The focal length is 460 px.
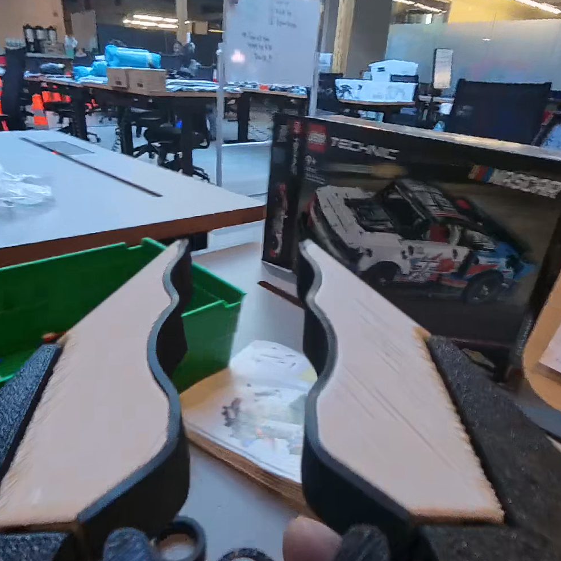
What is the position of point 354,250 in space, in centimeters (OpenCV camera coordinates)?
(10.7, -4.4, 70.0)

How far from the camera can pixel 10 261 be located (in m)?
0.630

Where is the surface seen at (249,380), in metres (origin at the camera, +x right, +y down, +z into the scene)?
(-0.037, 0.113, 0.509)

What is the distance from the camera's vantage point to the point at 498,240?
53.3 centimetres

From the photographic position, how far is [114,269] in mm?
596

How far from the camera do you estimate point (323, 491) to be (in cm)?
7.3

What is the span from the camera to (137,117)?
4.141 meters

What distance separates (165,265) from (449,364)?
0.236ft

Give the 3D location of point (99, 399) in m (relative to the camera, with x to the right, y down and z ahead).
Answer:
(-0.032, 0.021, 0.078)

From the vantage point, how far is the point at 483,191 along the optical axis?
53.6 centimetres

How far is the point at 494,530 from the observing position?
63 millimetres

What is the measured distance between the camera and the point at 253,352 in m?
0.566

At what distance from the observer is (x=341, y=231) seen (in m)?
0.710
